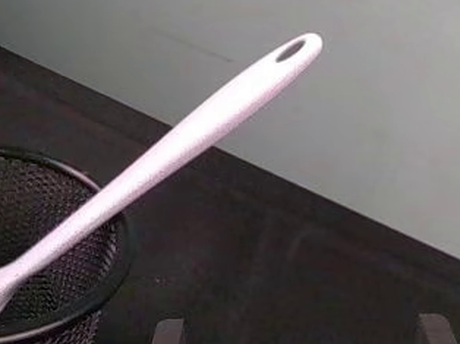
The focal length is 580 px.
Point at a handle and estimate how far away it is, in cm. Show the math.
Location: (251, 90)
Endpoints: (13, 276), (319, 36)
Apparent size = √((319 - 13)² + (276 - 36)²) = 389 px
True size ≈ 13.6 cm
Depth = focal length · true size / apparent size = 580 · 13.6 / 389 = 20.3 cm
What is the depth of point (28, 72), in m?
0.454
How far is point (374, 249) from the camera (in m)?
0.399
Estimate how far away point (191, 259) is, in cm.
34.4
